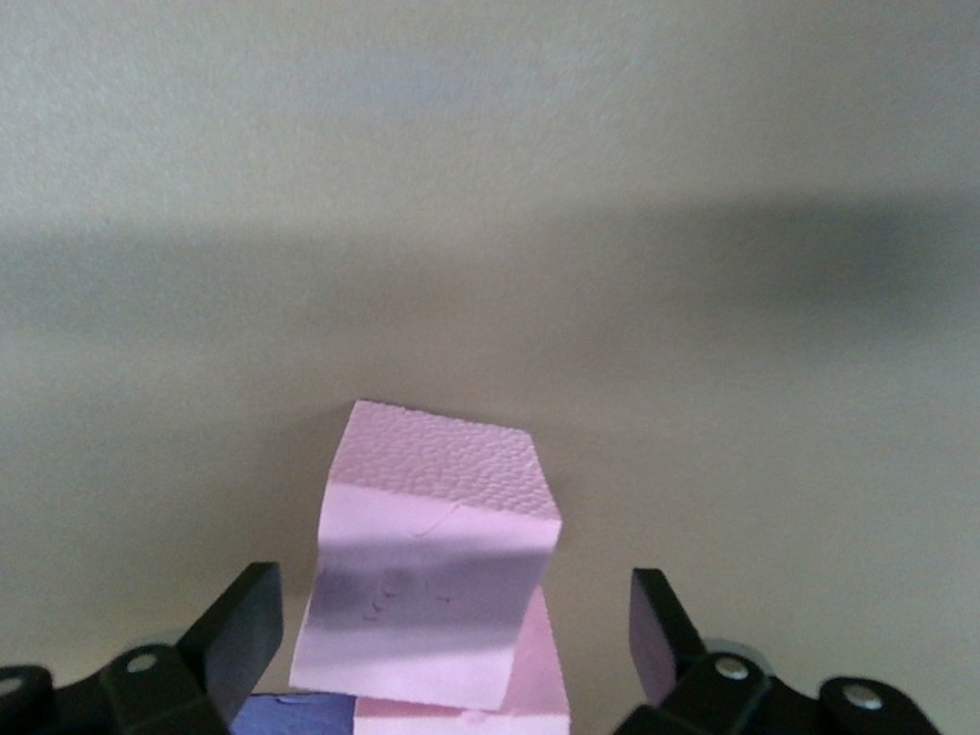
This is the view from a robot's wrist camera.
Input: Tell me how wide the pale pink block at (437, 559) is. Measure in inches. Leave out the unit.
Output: 2.2
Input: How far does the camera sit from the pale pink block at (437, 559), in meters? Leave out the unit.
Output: 0.145
